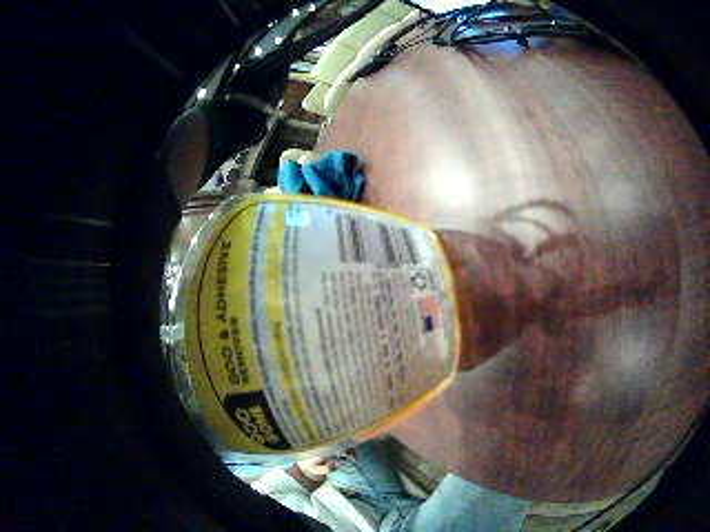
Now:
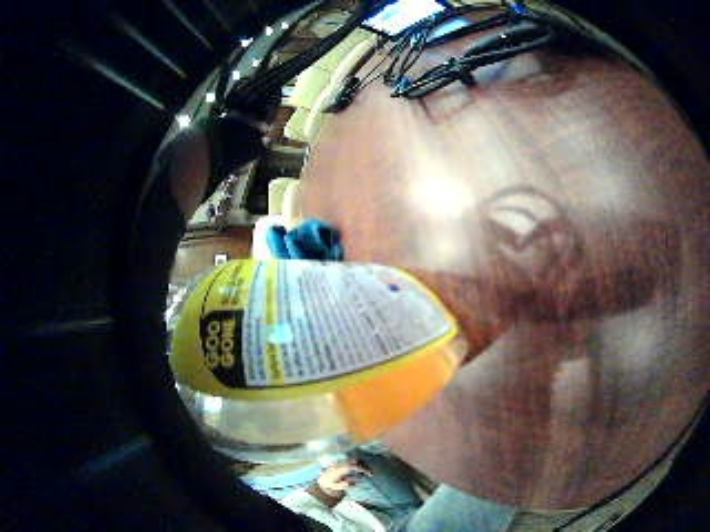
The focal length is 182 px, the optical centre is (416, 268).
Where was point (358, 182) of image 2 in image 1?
[398, 118]
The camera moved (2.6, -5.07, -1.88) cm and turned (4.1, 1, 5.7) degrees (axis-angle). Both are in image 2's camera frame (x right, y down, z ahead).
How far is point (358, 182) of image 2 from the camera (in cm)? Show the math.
Match in image 1: (398, 118)
Lens distortion: too large to triangulate
Estimated depth ≈ 17.3 cm
